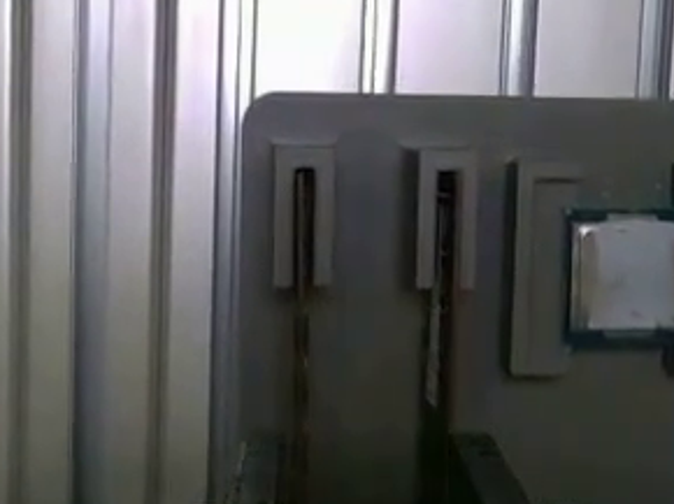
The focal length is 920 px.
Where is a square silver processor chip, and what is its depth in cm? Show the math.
Position in the image: (633, 258)
Opposite edges: (631, 214), (631, 337)
Size in pixels = 337 − 214 = 123 px
True size ≈ 3.3 cm
Distance = focal length × true size ÷ size in pixels = 920 × 3.3 ÷ 123 = 24.7 cm
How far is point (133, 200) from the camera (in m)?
0.257
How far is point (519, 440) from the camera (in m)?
0.257
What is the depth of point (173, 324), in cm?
26.0
